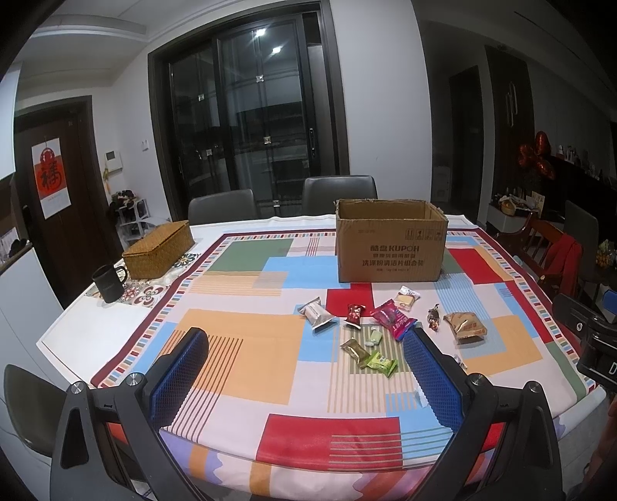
**Not the pixel distance, the real one: how far is pixel (224, 324) from the open cardboard box at (390, 247)?**
Looks like 14.3 inches.

**How much distance separates the camera from the open cardboard box at (390, 247)?**
It's roughly 17.8 inches from the lens.

**Measure the straight-line distance from the silver packet at (317, 315) to the wicker box at (159, 251).**
Close to 20.8 inches.

